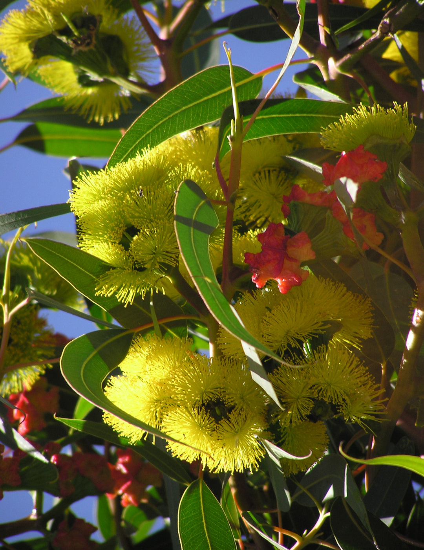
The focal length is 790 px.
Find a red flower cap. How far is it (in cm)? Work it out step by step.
Pixel: (280, 258)
Edge pixels: (254, 283), (305, 232)
Apparent size = √((305 - 254)² + (283 - 232)²) = 72 px
Real size ≈ 4.3 cm
Depth = focal length · real size / apparent size = 790 · 4.3 / 72 = 47.2 cm
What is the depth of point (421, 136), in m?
0.530
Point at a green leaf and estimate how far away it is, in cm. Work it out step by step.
Pixel: (204, 274)
Edge pixels: (179, 186), (278, 404)
Apparent size = √((278 - 179)² + (404 - 186)²) = 239 px
Real size ≈ 13.1 cm
Depth = focal length · real size / apparent size = 790 · 13.1 / 239 = 43.3 cm
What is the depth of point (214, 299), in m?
0.417
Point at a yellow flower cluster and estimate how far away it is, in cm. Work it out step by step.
Pixel: (190, 403)
Edge pixels: (120, 364), (263, 449)
Apparent size = √((263 - 120)² + (449 - 364)²) = 166 px
Real size ≈ 10.1 cm
Depth = focal length · real size / apparent size = 790 · 10.1 / 166 = 48.1 cm
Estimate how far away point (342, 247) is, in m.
0.487
